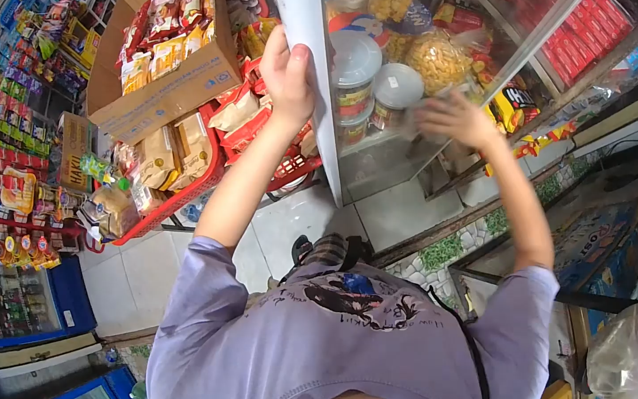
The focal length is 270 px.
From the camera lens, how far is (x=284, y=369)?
0.560 ft

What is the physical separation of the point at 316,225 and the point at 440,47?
1.00m

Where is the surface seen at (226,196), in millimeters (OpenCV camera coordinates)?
(-103, -3, 290)

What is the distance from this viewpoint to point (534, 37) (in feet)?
0.85

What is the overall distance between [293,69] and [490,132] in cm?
31.8

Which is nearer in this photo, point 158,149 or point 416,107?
point 416,107

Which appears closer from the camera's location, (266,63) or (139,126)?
(266,63)

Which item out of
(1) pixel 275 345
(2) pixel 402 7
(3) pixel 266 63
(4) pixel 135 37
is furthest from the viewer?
(4) pixel 135 37

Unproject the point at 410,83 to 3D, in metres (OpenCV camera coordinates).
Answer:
(0.143, -0.187, 0.392)

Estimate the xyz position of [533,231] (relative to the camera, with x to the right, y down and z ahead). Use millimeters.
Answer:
(278, 48, 273)

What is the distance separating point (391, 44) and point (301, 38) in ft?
1.16

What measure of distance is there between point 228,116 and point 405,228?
3.087 feet

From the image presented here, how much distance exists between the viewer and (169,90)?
0.49 metres

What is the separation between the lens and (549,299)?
0.677 ft

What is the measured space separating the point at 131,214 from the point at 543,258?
0.89m

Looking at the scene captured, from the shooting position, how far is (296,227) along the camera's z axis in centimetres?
130.1

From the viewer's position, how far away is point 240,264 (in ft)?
3.97

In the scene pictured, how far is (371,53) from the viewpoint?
0.930ft

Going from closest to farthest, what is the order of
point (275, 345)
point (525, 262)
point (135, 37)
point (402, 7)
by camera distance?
1. point (275, 345)
2. point (525, 262)
3. point (402, 7)
4. point (135, 37)

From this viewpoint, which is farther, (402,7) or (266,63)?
(402,7)

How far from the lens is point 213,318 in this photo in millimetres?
222

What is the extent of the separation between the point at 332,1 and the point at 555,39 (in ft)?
1.37

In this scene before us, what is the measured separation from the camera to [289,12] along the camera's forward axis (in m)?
0.15
